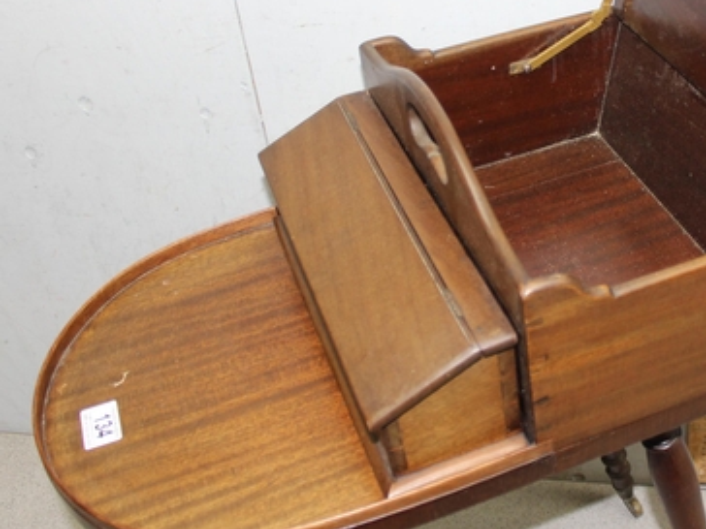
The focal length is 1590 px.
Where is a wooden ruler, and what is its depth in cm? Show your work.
Pixel: (703, 446)
Opposite edges: (703, 485), (705, 417)
Size in pixels = √((705 − 703)² + (485 − 417)²) = 68 px
Real size ≈ 6.1 cm
Depth = focal length × real size / size in pixels = 1590 × 6.1 / 68 = 142.6 cm
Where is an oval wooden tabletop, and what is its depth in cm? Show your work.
Pixel: (225, 417)
Opposite edges: (59, 340), (462, 506)
Size in pixels = √((462 − 59)² + (506 − 340)²) = 436 px
Real size ≈ 26.8 cm
Depth = focal length × real size / size in pixels = 1590 × 26.8 / 436 = 97.7 cm
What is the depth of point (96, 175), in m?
1.32
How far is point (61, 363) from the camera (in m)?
1.02
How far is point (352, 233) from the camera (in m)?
0.98
